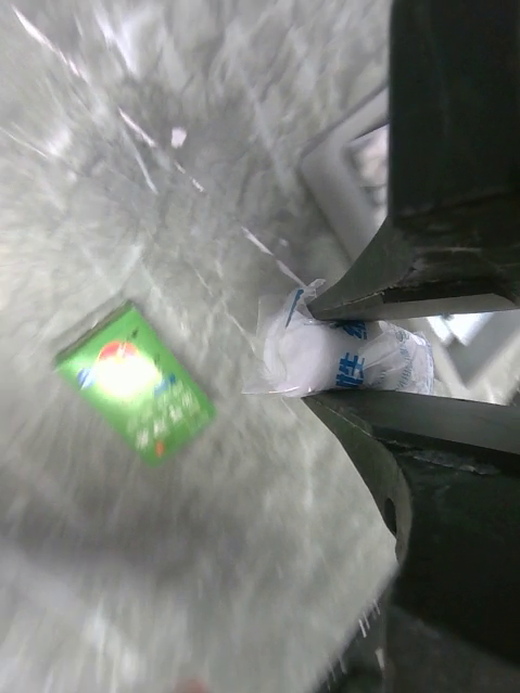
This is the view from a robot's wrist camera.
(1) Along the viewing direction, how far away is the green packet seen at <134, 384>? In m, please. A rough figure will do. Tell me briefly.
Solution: Estimated at 0.16 m.
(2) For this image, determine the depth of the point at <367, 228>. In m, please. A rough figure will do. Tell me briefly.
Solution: Depth: 0.18 m.
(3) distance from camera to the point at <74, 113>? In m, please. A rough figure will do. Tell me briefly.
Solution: It's roughly 0.15 m from the lens.
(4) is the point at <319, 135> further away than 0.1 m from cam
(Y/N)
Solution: Y
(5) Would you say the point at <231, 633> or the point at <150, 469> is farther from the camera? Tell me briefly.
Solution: It would be the point at <231, 633>.
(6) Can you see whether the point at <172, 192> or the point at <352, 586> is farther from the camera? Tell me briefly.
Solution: It's the point at <352, 586>.
